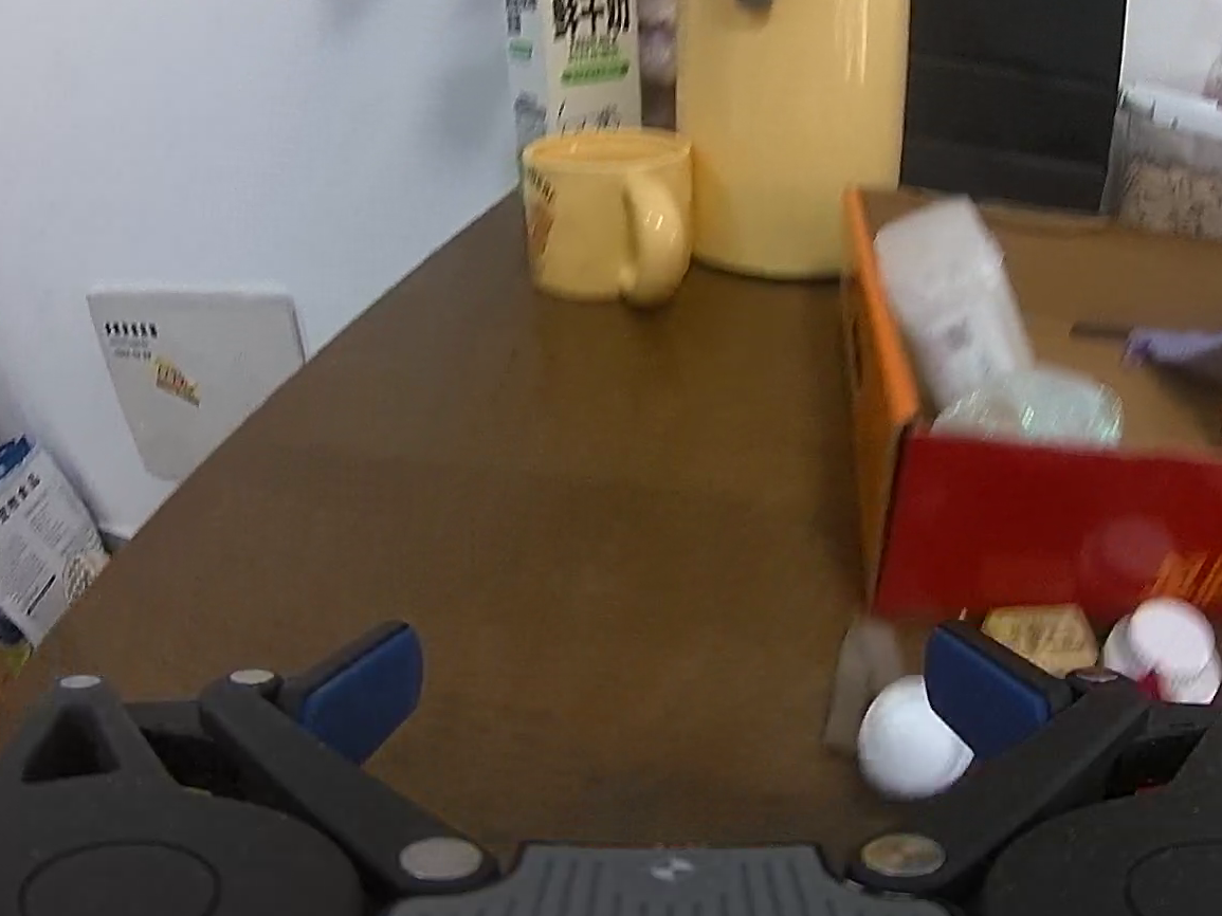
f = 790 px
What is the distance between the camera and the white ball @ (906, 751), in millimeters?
178
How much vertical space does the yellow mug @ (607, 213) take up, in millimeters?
77
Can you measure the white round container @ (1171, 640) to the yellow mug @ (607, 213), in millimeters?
327
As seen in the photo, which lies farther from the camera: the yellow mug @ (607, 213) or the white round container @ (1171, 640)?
yellow mug
